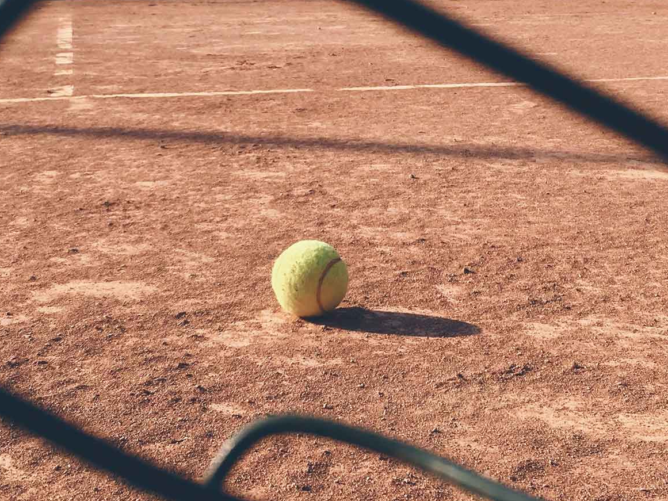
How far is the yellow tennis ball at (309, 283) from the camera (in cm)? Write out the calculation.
Opposite edges: (270, 278), (348, 278)
Real span ≈ 6.3 cm
Span in the image = 348 - 270 = 78 px
Focal length ≈ 2030 px
Distance = focal length · real span / span in the image = 2030 · 6.3 / 78 = 164.0 cm
